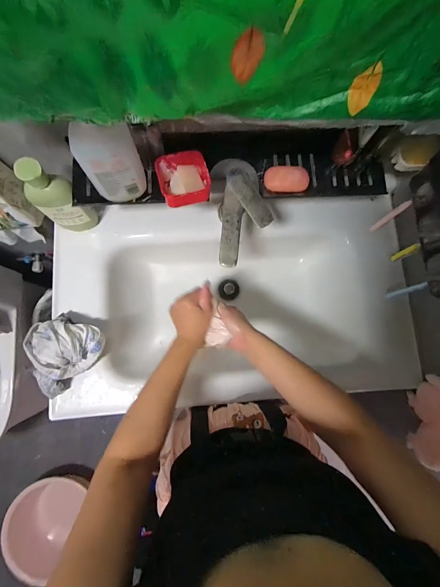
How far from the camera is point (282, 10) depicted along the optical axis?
163 millimetres

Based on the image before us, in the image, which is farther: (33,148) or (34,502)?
(34,502)

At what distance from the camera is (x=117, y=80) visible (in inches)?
8.19

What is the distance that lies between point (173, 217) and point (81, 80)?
1.814 feet

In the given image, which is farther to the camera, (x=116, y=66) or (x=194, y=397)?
(x=194, y=397)

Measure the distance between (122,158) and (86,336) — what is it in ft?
1.11

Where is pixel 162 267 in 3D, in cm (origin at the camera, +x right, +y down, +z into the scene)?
(-15.6, -6.9, 74.5)

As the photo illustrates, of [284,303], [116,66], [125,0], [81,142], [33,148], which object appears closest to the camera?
[125,0]

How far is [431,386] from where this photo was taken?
0.58 metres

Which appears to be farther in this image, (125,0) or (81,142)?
(81,142)

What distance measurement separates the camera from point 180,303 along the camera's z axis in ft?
1.62

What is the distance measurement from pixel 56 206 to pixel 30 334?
0.26 metres

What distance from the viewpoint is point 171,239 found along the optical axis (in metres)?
0.74

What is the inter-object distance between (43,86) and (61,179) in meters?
0.34

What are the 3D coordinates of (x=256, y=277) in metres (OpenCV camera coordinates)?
(0.103, -0.046, 0.778)

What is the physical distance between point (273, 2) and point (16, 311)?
3.785 ft

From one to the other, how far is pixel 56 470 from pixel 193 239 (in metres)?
1.44

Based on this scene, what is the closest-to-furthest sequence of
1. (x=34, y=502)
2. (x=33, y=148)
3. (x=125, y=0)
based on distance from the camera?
(x=125, y=0), (x=33, y=148), (x=34, y=502)

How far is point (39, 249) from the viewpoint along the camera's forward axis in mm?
1023

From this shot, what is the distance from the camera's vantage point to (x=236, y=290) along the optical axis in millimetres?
788

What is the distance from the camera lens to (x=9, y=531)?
108.4 centimetres

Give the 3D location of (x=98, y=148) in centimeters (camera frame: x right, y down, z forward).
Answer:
(-17.3, -20.6, 39.2)

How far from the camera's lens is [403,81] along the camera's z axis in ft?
0.80
